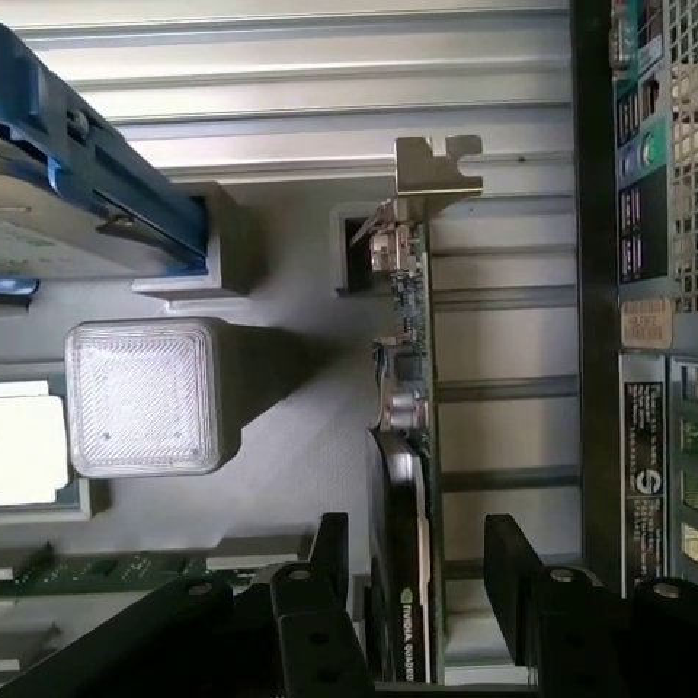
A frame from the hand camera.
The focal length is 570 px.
Input: Suppose the white square block located at (144, 397) got nudged directly toward the gpu. Would it move to the right or left in the image? Return JSON.
Output: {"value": "right"}
Input: Suppose the white square block located at (144, 397) were placed in the gpu's spot. Would it appear smaller in the camera image than it does now? Return JSON.
Output: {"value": "yes"}
Input: To give the white square block located at (144, 397) more sideways clearance from the gpu, which way should the white square block located at (144, 397) be slid in the image, left or right? Return JSON.
Output: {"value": "left"}
